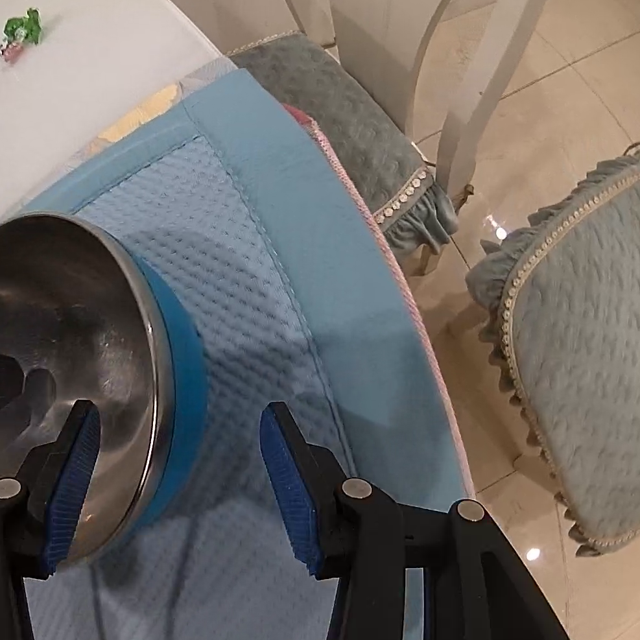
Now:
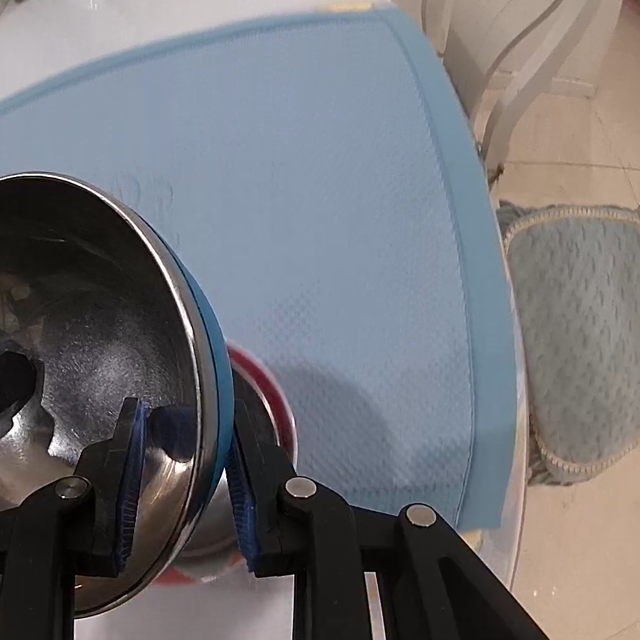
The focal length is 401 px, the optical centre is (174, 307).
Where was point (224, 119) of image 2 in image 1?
hidden
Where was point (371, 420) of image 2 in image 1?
out of view
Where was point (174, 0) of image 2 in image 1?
out of view
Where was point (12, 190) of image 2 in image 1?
moved
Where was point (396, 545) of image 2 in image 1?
on the gripper
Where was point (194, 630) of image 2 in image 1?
out of view
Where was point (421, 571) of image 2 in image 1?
on the gripper
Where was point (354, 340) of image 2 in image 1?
out of view
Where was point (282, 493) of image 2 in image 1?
on the gripper
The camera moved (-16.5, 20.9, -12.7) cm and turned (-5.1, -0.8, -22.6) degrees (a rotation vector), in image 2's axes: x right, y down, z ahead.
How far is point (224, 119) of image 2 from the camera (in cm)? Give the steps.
Match in image 1: hidden, so can't triangulate
Depth by eye ≈ 31.9 cm
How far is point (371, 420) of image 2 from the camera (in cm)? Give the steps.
Match in image 1: out of view, so can't triangulate
Depth by eye ≈ 21.5 cm
